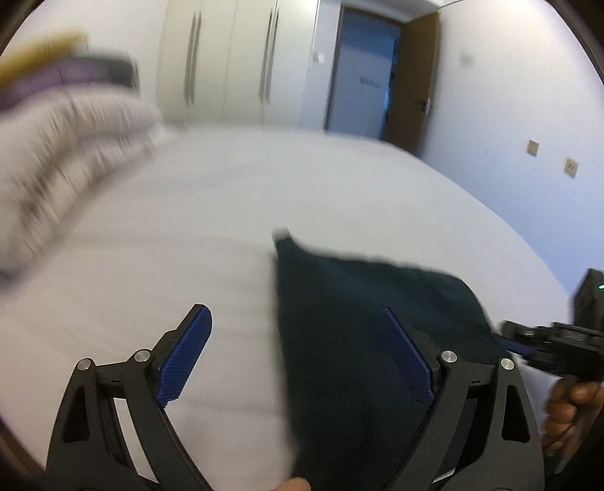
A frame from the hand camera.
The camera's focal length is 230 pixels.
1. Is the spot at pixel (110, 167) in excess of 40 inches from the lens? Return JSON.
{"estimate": false}
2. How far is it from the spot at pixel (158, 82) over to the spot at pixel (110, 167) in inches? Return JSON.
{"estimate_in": 85.9}
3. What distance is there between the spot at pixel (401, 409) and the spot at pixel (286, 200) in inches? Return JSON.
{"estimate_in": 14.8}
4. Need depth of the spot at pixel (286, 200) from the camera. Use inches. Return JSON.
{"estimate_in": 16.9}
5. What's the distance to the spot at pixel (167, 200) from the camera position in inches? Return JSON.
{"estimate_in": 15.3}
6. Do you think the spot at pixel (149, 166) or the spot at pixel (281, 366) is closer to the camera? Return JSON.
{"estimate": "spot at pixel (281, 366)"}
